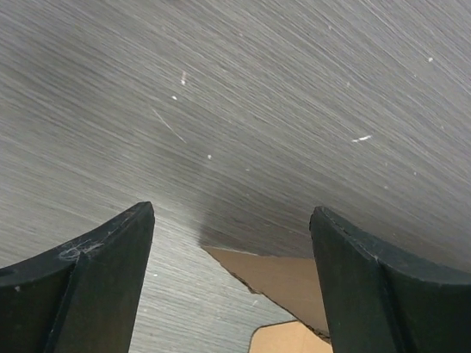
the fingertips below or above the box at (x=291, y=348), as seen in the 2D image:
above
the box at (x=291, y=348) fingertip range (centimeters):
25
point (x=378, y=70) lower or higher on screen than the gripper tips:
higher
